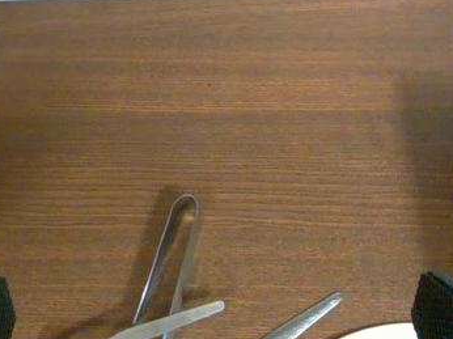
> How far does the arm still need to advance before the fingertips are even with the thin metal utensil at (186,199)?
217mm
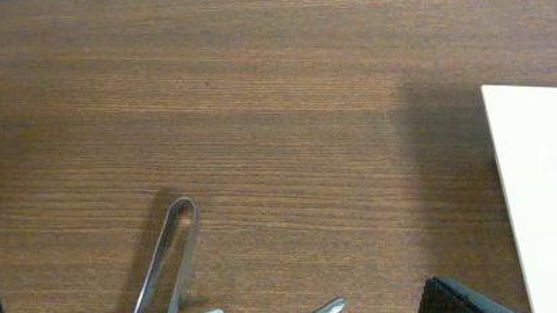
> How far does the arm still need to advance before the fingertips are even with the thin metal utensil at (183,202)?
217mm
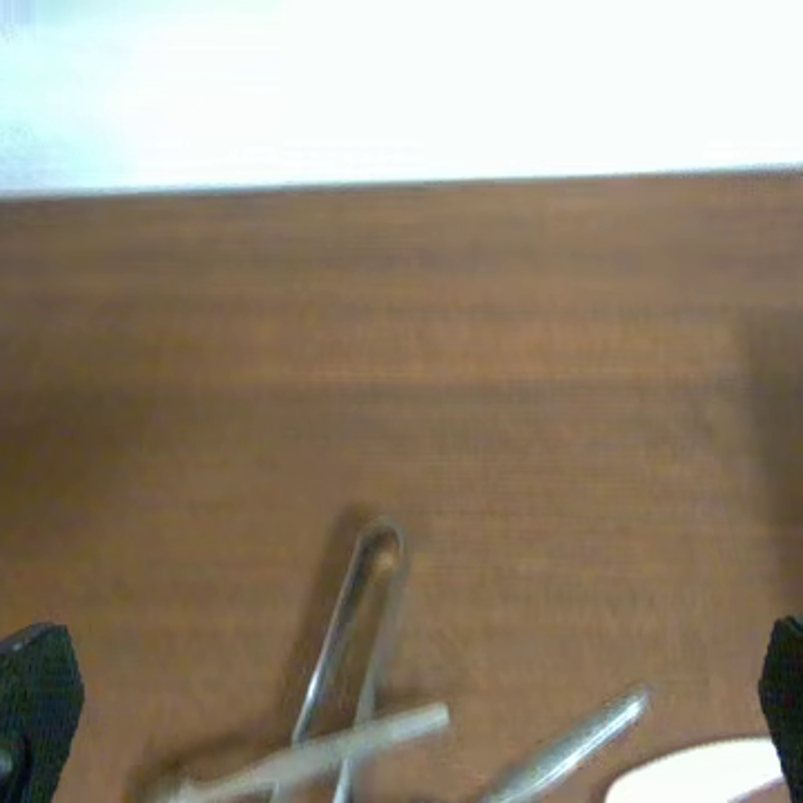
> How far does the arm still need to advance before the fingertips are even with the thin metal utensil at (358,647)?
168mm
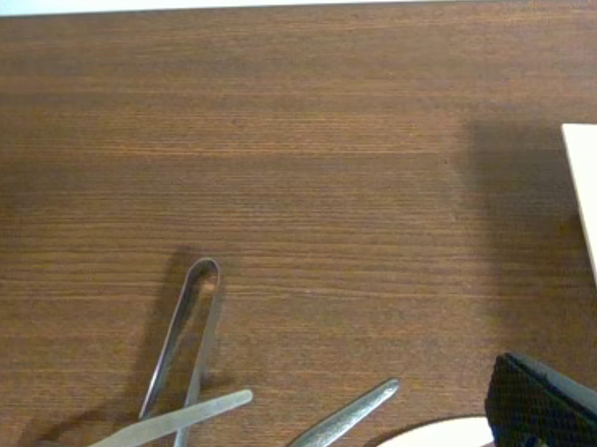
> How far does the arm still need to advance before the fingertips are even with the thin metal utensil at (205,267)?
215mm
